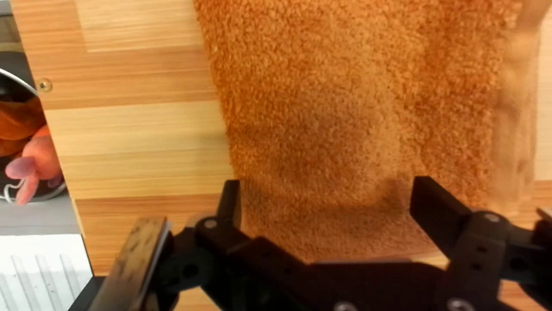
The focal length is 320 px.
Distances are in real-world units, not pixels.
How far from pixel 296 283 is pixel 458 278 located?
0.137 feet

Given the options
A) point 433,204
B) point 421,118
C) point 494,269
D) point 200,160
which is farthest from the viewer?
point 200,160

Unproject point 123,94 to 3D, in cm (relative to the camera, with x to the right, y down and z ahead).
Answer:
(-8.9, -3.6, 18.7)

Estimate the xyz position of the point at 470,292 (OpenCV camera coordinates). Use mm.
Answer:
(47, 33, 76)

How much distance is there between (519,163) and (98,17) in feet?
0.806

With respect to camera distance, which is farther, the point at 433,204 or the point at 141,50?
the point at 141,50

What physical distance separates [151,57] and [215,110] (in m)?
0.047

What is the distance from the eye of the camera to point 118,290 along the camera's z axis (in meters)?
0.083

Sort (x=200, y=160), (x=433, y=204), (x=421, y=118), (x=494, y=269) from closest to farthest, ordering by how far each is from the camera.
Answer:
(x=494, y=269) → (x=433, y=204) → (x=421, y=118) → (x=200, y=160)

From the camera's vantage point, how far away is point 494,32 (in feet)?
0.506

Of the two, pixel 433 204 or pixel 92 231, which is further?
pixel 92 231

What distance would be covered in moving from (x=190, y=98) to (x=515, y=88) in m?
0.174

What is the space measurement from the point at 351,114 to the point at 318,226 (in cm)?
7.0

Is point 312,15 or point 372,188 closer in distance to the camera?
point 312,15

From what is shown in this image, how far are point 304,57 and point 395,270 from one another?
0.368 ft

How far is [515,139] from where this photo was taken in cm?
16.9

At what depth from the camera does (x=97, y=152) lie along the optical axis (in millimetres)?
199

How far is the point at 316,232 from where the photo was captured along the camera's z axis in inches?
7.59

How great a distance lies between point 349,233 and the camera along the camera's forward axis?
7.54 inches

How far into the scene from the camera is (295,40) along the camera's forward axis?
16.2cm

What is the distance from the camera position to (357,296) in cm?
7.6

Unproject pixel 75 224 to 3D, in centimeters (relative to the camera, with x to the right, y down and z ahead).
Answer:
(-14.5, 5.0, 23.0)

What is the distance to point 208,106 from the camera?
7.38 inches
